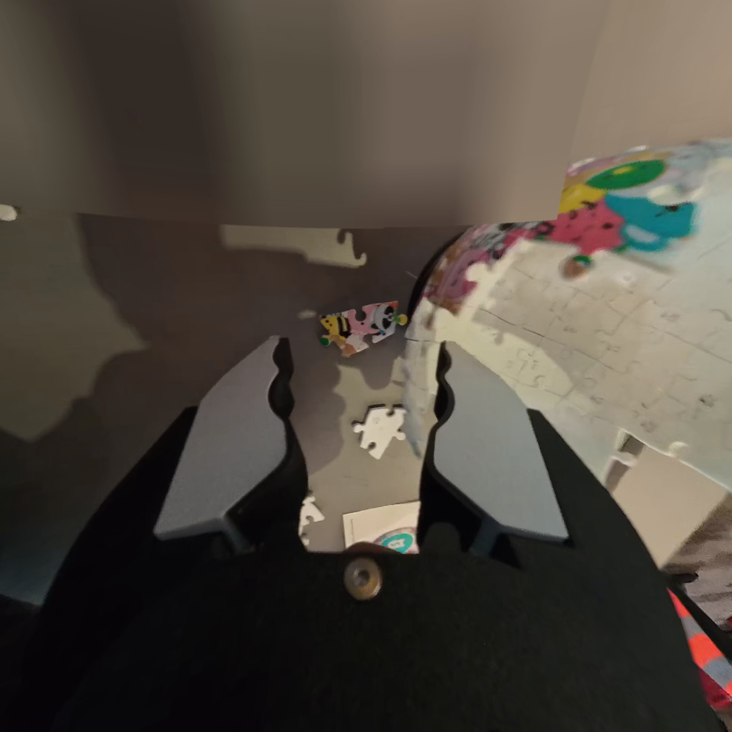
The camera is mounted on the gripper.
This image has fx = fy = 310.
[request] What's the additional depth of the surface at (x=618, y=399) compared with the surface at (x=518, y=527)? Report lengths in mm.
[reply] Around 82 millimetres, I think.
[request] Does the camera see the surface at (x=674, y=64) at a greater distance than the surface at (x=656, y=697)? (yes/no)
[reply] yes
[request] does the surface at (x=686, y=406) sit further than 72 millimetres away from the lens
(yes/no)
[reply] yes
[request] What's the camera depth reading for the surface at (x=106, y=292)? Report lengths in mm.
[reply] Somewhere near 130 millimetres.
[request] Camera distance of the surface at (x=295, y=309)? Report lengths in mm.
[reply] 149 millimetres, roughly.
